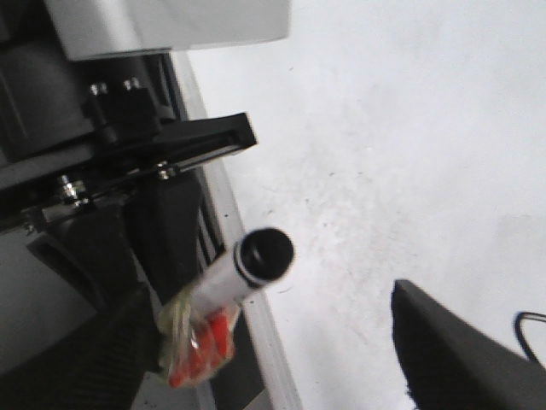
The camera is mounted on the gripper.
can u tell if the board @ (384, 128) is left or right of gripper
right
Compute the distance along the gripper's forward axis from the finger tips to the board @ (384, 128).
20.0 cm
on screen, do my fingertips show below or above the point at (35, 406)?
above
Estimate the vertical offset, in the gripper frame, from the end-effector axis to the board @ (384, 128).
up 1.0 cm
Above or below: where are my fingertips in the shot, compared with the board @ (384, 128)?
below
